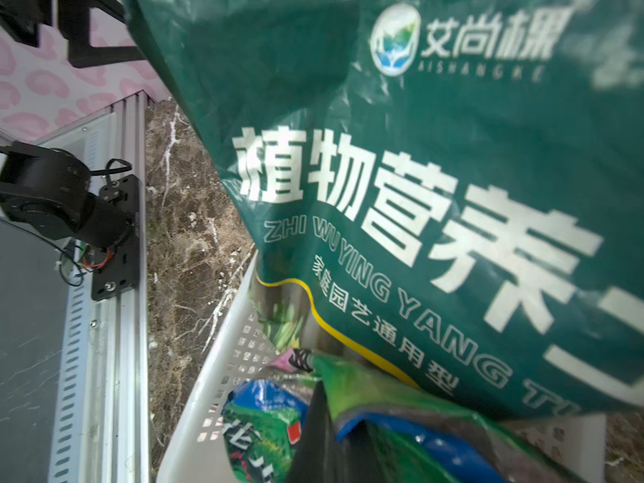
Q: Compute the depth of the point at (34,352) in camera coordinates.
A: 15.8 inches.
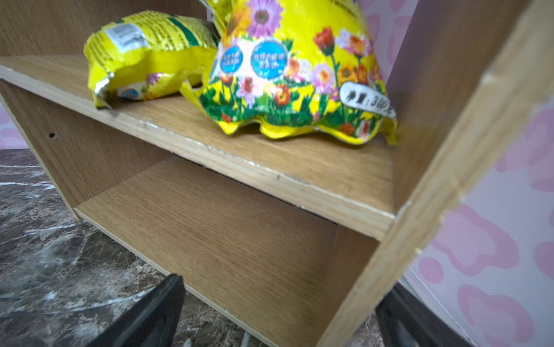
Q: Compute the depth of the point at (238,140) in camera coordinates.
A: 3.7 inches.
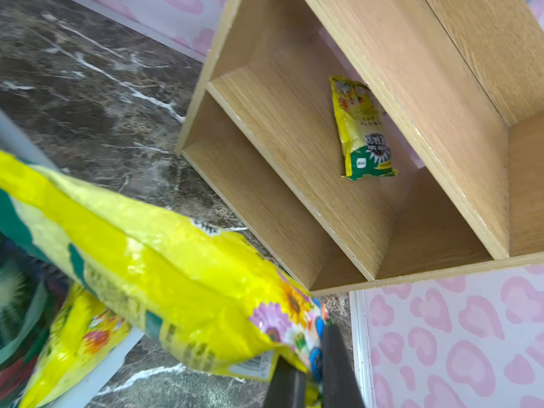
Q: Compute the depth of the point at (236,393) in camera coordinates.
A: 14.8 inches.
